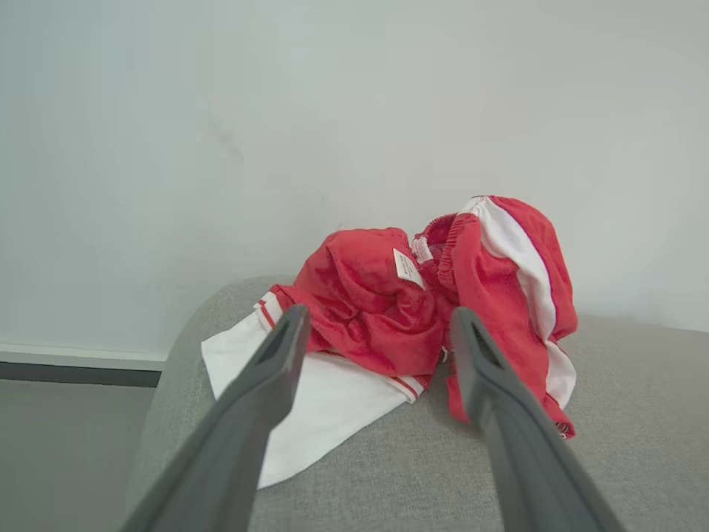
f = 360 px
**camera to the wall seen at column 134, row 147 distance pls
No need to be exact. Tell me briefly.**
About 17 inches from the camera.

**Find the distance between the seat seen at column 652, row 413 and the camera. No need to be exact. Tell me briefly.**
Its depth is about 12 inches.

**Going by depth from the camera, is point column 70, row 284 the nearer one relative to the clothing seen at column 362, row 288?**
no

